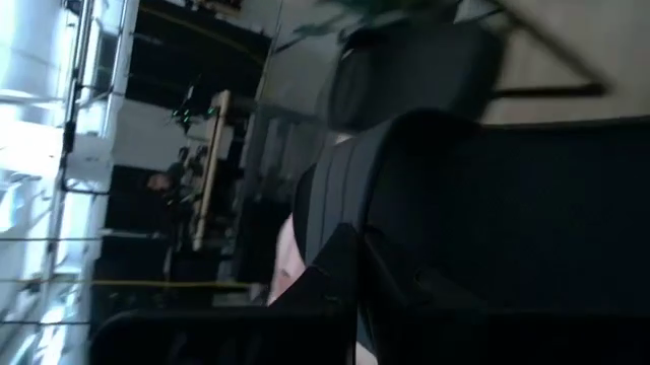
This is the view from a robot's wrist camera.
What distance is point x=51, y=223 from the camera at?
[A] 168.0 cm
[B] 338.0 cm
B
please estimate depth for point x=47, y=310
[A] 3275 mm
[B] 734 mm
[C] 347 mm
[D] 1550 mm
A
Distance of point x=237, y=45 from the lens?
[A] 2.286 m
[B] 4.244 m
B
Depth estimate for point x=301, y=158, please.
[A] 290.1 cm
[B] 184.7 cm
A
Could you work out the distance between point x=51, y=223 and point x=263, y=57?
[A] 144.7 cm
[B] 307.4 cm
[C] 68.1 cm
B
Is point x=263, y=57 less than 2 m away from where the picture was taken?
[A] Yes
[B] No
B
